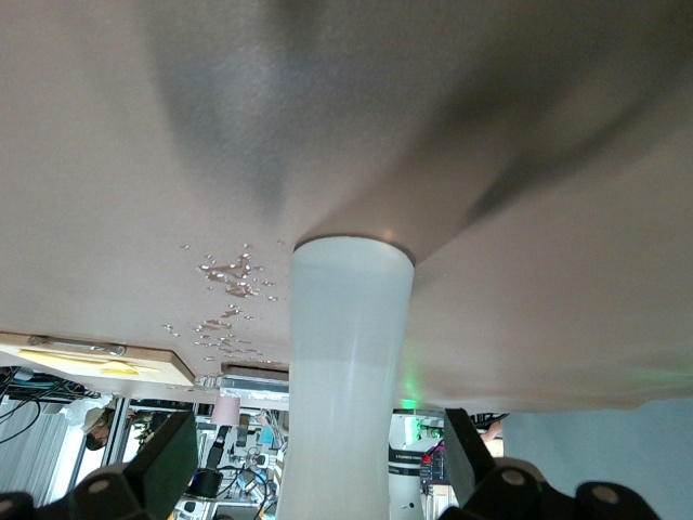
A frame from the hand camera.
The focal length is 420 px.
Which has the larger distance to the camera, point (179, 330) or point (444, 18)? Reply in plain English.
That would be point (179, 330).

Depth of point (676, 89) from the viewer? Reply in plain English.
It's about 117 mm away.

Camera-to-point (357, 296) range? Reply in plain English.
The camera is 209 mm from point (357, 296).

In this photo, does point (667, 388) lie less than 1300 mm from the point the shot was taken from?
yes

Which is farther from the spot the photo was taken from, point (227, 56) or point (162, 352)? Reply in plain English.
Point (162, 352) is the farther one.

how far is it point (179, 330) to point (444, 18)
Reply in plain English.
About 441 mm.

